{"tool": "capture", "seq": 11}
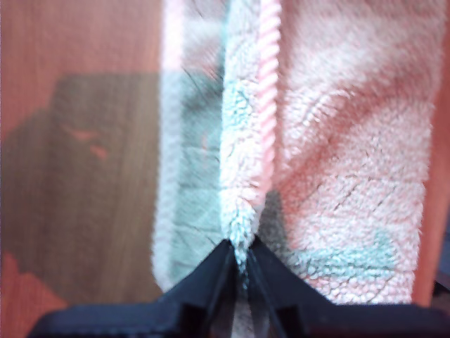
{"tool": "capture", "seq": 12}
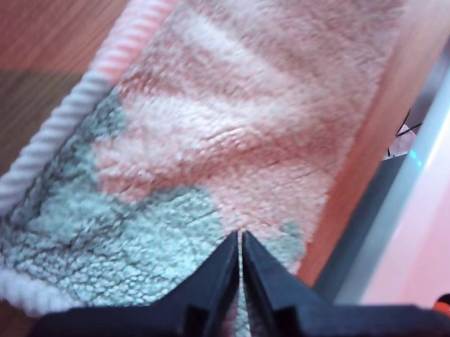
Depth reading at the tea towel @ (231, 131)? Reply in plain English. Roughly 16.6cm from the viewpoint.
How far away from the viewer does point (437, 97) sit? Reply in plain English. Point (437, 97) sits about 24.1cm away.
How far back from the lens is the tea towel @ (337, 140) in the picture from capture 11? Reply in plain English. Maybe 15.9cm.
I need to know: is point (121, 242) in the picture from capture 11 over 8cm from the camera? yes
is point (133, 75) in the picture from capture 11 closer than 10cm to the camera no
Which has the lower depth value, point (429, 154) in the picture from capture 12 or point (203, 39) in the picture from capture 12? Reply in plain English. Closer: point (203, 39) in the picture from capture 12
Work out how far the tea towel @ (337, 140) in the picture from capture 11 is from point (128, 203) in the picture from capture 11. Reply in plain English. I get 11.3cm.
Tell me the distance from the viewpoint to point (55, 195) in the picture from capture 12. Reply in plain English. Around 14.0cm.
